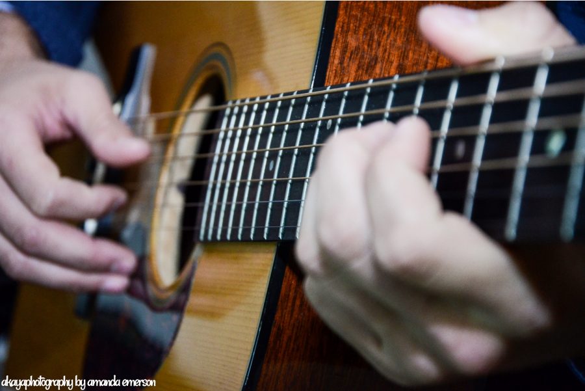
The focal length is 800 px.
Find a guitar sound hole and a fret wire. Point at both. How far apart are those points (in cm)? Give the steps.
Guitar sound hole: at (184, 184), depth ≈ 35.5 cm
Fret wire: at (524, 153), depth ≈ 21.0 cm
Gap in the image plane ≈ 10.9 cm
Depth gap = 35.5 - 21.0 = 14.5 cm
Straight-line distance = √(gap in the image plane² + depth gap²) = √(10.9² + 14.5²) = 18.1 cm
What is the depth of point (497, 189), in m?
0.213
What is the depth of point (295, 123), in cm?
28.1
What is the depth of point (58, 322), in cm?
42.1
